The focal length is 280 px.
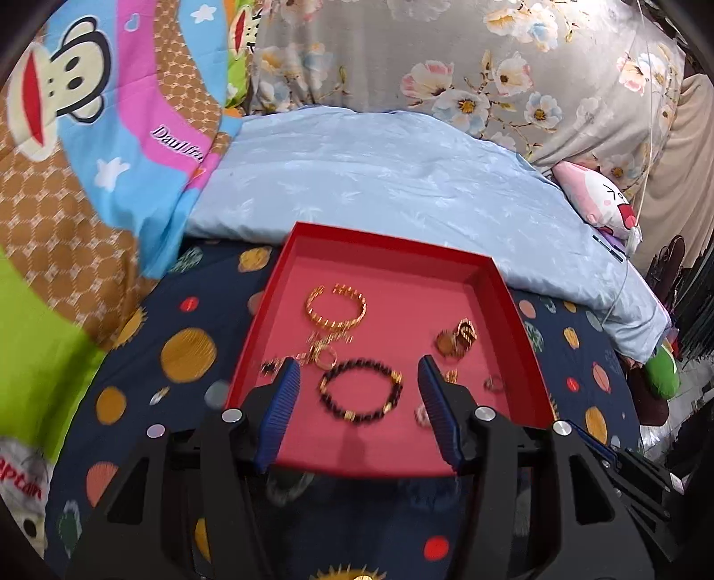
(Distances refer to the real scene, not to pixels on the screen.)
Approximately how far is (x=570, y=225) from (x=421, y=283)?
0.63 m

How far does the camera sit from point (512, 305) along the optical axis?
0.26m

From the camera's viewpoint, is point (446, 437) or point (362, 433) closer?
point (446, 437)

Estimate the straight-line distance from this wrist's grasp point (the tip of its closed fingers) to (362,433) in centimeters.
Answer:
9.5

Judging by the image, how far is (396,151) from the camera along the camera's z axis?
0.63 meters

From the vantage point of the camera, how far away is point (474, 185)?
0.56 m

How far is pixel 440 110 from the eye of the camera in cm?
84.5

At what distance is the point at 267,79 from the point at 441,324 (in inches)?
40.26

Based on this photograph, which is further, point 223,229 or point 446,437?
point 223,229

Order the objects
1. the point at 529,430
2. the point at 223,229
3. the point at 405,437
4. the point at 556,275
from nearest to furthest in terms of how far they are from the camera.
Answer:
the point at 529,430, the point at 405,437, the point at 223,229, the point at 556,275

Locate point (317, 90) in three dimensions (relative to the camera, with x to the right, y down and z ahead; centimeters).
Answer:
(-14.7, -74.2, 81.6)

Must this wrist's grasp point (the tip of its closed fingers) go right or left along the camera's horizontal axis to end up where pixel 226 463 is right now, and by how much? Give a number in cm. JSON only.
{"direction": "left", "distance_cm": 3.3}

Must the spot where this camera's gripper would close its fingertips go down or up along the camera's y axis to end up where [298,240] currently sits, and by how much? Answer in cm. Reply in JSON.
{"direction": "up", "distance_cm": 9.2}

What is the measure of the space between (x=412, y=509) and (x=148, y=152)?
1.742ft

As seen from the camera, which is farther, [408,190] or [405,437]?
[408,190]

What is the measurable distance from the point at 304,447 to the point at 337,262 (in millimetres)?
211

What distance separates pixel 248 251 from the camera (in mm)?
316

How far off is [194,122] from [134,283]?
336 millimetres

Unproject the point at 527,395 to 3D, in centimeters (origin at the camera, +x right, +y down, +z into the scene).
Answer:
(15.3, 9.5, 20.0)

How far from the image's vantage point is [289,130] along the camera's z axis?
24.49 inches

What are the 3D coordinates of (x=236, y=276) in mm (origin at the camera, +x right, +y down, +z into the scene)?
(-136, -16, 287)

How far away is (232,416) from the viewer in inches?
2.85

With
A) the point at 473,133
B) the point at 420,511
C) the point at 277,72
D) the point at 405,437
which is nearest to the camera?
the point at 420,511

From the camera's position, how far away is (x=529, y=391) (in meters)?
0.20

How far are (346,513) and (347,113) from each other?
103.3 centimetres

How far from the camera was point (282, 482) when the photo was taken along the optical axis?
0.15m

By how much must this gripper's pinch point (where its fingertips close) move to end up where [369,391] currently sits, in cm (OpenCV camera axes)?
(1.0, 4.9, 8.7)
